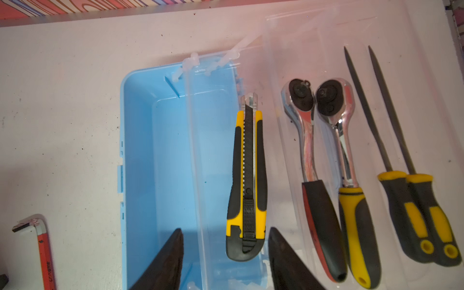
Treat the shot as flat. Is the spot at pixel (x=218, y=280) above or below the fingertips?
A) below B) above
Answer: A
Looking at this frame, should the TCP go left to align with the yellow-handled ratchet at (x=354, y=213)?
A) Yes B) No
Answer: B
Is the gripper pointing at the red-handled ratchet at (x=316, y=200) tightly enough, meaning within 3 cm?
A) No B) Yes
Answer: A
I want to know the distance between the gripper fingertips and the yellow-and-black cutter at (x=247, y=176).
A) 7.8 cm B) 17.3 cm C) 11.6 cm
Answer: A
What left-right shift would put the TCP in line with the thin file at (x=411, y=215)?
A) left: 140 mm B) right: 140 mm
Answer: B
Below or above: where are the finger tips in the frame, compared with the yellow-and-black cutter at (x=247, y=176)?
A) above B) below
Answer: B
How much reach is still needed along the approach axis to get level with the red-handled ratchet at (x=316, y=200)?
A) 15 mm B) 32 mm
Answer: B
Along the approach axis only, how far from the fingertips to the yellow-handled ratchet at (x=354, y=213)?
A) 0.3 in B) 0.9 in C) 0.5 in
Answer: B
